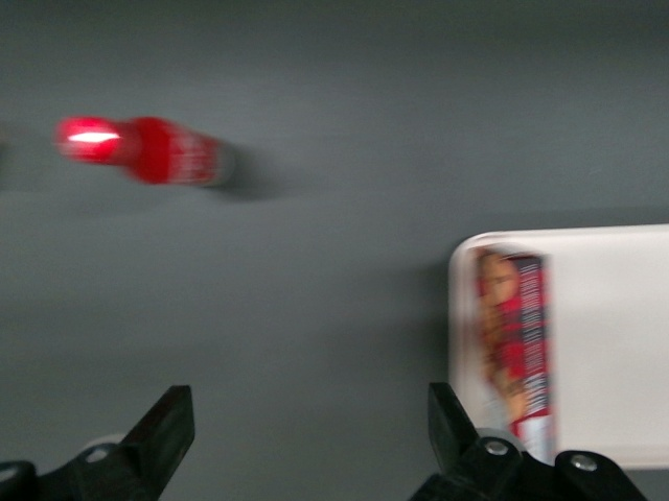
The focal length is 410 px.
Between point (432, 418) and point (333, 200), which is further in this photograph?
point (333, 200)

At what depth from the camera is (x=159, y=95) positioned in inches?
16.02

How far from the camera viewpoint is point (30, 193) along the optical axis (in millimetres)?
420

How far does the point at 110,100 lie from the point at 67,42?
6.7 cm

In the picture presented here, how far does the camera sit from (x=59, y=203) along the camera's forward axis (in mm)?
421

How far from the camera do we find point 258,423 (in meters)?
0.459

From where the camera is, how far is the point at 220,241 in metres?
0.428

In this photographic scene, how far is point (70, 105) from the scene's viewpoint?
40.8cm

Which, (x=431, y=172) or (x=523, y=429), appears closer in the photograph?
(x=523, y=429)

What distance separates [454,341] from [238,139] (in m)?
0.305

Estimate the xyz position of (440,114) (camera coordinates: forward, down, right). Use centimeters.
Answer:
(40.7, -14.3, 10.4)

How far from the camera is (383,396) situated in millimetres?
451

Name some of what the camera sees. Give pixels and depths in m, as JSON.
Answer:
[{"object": "tray", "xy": [612, 334], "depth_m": 0.430}]

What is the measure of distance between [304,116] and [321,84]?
0.117ft

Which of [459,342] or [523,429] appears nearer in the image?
[523,429]

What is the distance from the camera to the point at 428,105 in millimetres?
406

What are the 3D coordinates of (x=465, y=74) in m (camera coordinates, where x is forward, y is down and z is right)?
(0.401, -0.181, 0.127)

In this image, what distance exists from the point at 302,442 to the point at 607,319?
0.359 m
